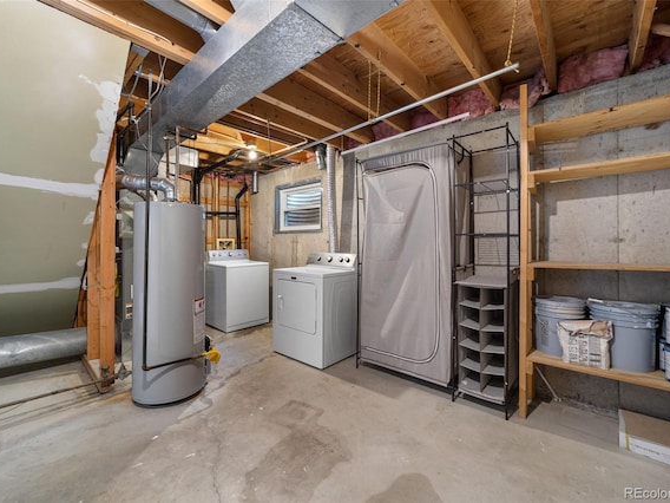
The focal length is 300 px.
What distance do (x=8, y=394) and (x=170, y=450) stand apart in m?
1.78

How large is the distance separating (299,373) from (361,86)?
8.51 feet

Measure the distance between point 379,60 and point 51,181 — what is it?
2428mm

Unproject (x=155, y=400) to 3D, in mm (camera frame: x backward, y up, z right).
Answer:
(-2086, -1069, -1294)

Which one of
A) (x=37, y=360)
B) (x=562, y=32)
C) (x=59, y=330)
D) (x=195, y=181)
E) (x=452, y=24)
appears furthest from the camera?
(x=195, y=181)

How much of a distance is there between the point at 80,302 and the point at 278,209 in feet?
8.81

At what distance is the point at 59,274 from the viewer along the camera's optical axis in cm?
256

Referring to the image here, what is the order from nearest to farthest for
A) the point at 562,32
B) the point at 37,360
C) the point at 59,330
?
1. the point at 562,32
2. the point at 37,360
3. the point at 59,330

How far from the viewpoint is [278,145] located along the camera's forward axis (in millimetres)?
4180

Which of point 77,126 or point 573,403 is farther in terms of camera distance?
point 573,403

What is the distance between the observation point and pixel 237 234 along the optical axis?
196 inches

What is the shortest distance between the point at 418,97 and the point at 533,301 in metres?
1.80

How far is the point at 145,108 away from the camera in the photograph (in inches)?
96.5

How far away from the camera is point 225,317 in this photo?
376 centimetres

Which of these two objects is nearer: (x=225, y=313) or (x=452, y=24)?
(x=452, y=24)

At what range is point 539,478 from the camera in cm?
154

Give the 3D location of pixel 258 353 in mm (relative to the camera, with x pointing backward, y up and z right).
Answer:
(-3117, -1076, -810)

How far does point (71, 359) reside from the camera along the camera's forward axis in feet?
9.79

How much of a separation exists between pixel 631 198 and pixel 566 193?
0.35 metres

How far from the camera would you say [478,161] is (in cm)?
269

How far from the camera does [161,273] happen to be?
208cm

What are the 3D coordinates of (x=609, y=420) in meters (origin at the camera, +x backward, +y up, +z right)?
(-2.06, -1.12, 1.81)

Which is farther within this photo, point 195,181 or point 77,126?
point 195,181
